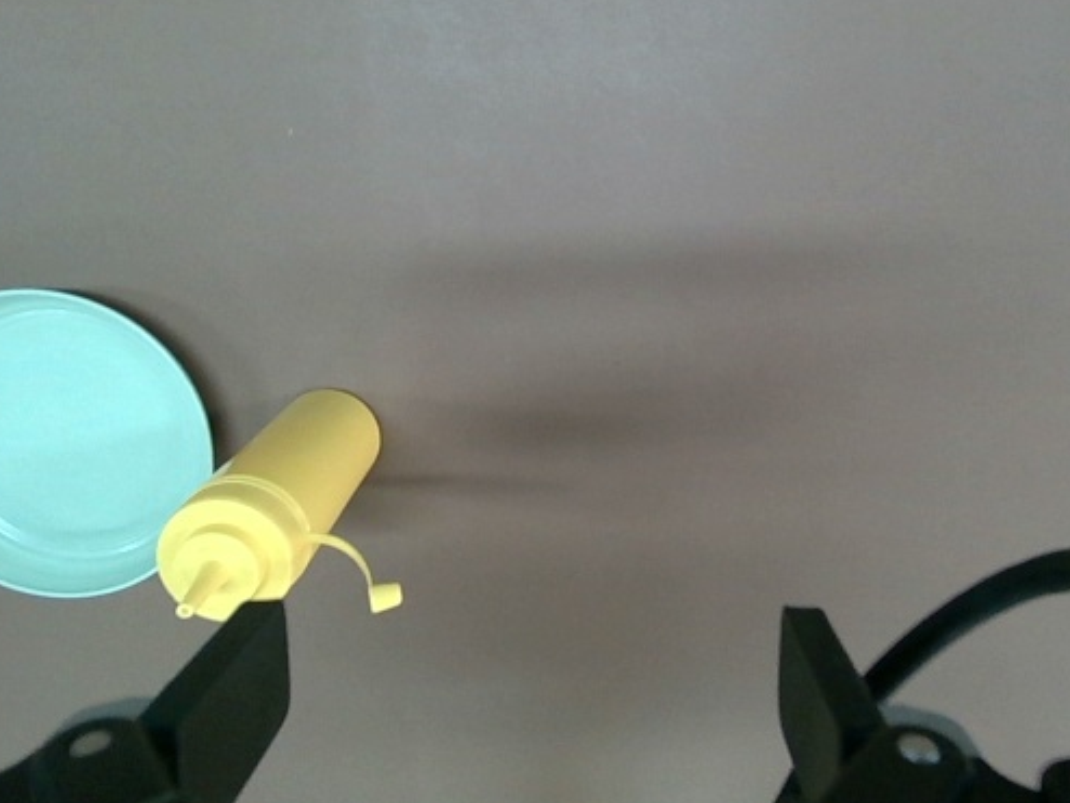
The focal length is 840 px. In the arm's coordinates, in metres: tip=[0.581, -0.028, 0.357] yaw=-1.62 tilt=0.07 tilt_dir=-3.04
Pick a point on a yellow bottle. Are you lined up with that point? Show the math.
Yellow bottle: at (237, 544)
Where the gripper would land: (566, 309)
Gap right in the image ~ -0.142 m
Gap up in the image ~ -0.072 m
Image right, in the arm's axes = (cos(yaw), sin(yaw)) = (cos(-1.62), sin(-1.62)) = (-0.049, -0.999)
Image up, in the arm's axes = (-sin(yaw), cos(yaw)) = (0.999, -0.049)
Move = gap right * image right + gap up * image up = -0.142 * (-0.049, -0.999) + (-0.072) * (0.999, -0.049) = (-0.065, 0.145) m
Goal = tip + move = (0.581, -0.028) + (-0.065, 0.145) = (0.516, 0.117) m
Length of the move = sqrt((-0.065)**2 + 0.145**2) = 0.159 m
Lined up (within 0.02 m)? 0.159 >= 0.02, so no
